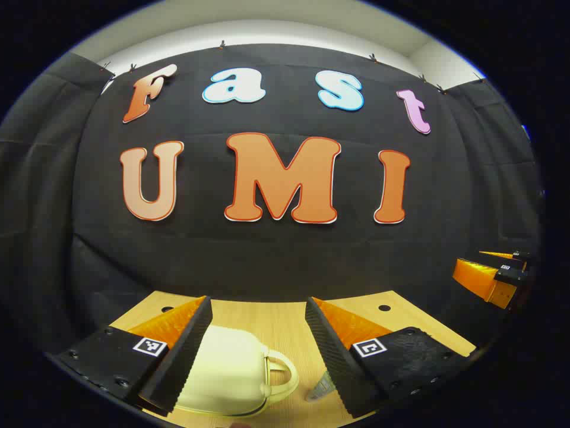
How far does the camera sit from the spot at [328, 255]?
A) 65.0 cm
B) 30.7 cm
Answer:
A)
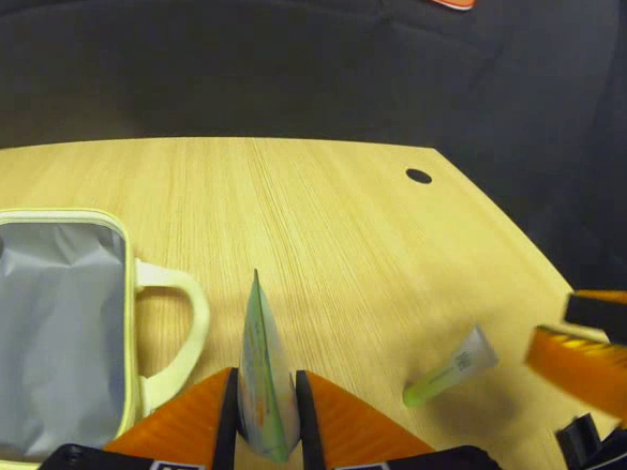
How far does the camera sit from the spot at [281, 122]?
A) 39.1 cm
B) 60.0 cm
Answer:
B)
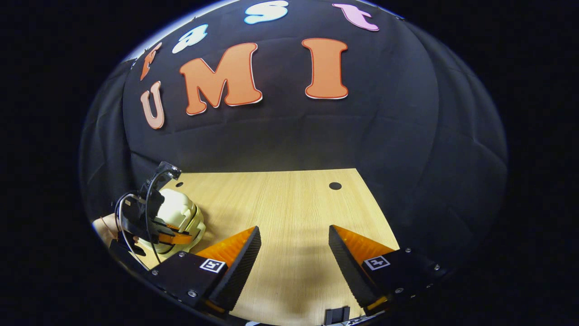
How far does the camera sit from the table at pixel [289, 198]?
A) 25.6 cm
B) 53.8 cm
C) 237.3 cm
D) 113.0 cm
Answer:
B)
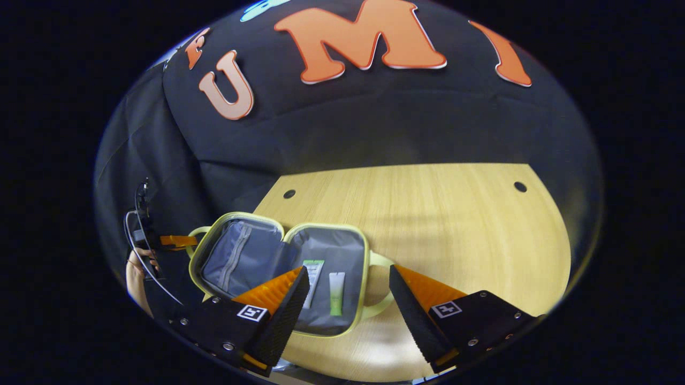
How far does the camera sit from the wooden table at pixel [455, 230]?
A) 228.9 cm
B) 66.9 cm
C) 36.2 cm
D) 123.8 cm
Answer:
C)
